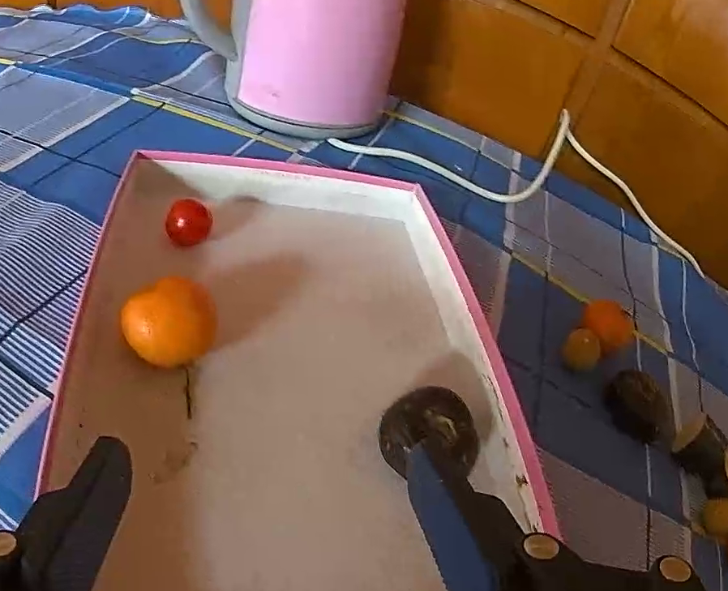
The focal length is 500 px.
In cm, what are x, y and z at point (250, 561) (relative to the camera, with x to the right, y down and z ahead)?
(-3.8, 9.7, 16.0)

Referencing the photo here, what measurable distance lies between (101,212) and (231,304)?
0.112m

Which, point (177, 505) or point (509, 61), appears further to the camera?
point (509, 61)

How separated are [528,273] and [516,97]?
0.859ft

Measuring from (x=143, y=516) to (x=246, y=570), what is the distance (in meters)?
0.043

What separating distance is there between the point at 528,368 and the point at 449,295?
0.223ft

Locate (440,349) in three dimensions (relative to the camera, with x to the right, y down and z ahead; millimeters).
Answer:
(42, 29, 269)

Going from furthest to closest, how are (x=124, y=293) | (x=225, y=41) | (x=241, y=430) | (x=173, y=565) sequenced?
(x=225, y=41) → (x=124, y=293) → (x=241, y=430) → (x=173, y=565)

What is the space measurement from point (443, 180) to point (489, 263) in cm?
10.2

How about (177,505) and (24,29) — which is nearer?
(177,505)

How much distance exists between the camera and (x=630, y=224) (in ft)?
1.604

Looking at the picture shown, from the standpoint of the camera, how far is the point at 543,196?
0.475m

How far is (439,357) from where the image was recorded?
264 millimetres

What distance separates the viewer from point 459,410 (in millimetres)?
210

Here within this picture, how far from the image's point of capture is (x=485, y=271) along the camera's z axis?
0.342 meters

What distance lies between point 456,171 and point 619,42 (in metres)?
0.257

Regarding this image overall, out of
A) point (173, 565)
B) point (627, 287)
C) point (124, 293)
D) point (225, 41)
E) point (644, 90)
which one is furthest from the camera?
point (644, 90)

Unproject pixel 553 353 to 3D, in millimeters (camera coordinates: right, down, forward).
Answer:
(125, 36, 308)

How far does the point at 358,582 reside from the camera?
166 mm

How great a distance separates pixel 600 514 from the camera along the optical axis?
230 millimetres

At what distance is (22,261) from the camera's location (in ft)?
0.734

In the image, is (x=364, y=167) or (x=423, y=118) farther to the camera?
(x=423, y=118)

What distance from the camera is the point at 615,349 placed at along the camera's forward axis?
12.30 inches
